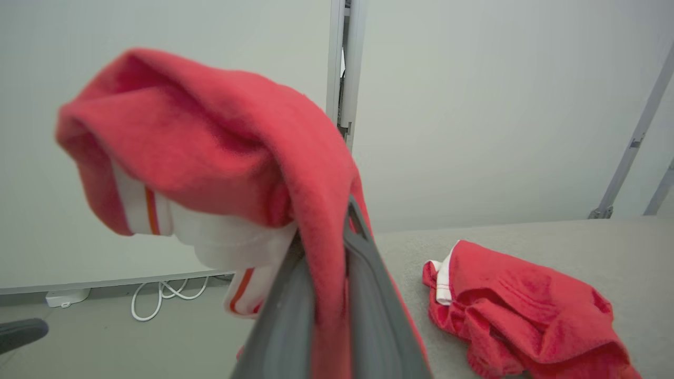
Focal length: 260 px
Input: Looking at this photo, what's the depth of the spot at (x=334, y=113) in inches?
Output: 24.7 in
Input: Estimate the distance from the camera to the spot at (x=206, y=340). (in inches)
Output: 24.7 in
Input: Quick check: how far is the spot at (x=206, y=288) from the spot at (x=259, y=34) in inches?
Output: 28.0 in
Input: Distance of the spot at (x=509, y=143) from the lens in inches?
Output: 30.8 in
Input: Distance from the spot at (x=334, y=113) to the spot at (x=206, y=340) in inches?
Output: 25.3 in
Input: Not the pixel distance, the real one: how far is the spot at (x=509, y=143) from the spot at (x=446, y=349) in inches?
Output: 29.3 in
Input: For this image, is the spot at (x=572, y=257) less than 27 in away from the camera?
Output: Yep
